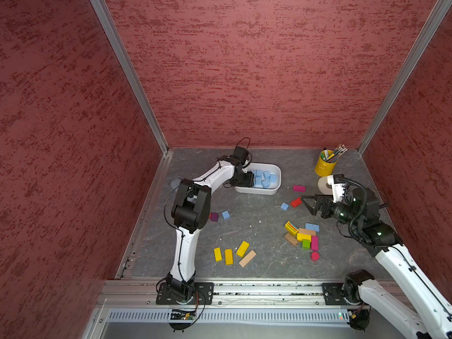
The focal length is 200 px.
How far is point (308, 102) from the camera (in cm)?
101.0
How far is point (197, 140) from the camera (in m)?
1.226
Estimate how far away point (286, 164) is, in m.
1.178
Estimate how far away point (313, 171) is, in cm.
112.8
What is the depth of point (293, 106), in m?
1.029
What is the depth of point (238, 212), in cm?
97.8
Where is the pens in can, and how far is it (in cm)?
(330, 156), 102.6 cm
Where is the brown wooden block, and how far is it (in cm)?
(289, 237), 88.4 cm
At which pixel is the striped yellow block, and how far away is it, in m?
(289, 226), 0.902 m
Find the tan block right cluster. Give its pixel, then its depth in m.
(306, 232), 0.903 m
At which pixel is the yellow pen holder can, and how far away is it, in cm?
(327, 160), 105.0 cm
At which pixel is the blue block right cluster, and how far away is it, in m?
(308, 226), 0.923 m
